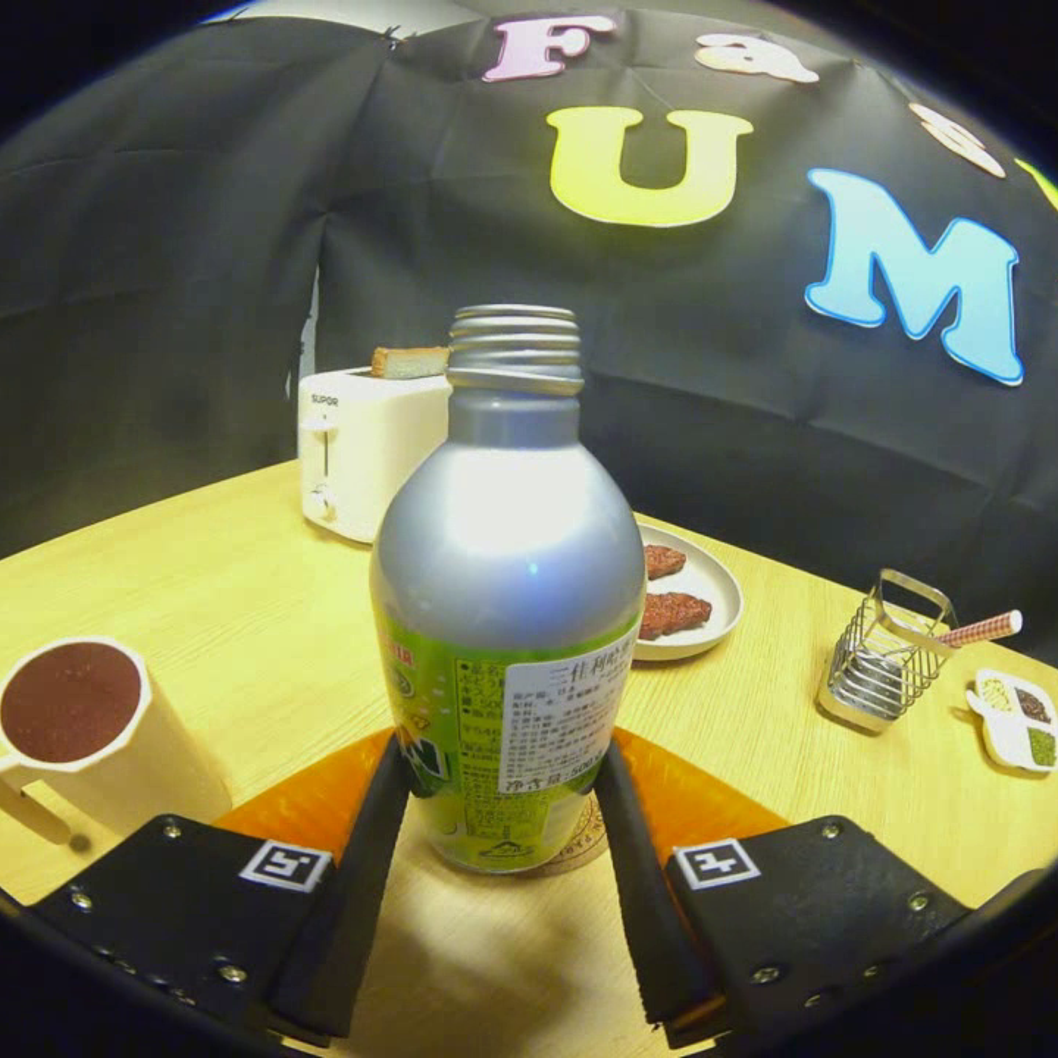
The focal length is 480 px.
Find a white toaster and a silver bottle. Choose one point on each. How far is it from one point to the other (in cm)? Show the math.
White toaster: at (362, 440), depth ≈ 39.5 cm
Silver bottle: at (506, 588), depth ≈ 8.1 cm
Difference in the image plane ≈ 16.8 cm
Depth difference = 39.5 − 8.1 = 31.4 cm
Distance = √(difference in the image plane² + depth difference²) = √(16.8² + 31.4²) = 35.6 cm
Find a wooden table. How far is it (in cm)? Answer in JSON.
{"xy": [212, 588], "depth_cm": 37.6}
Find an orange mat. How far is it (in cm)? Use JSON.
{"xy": [285, 805], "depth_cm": 9.1}
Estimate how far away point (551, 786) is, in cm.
10.7
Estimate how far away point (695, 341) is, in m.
0.526
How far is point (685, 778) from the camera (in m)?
0.106
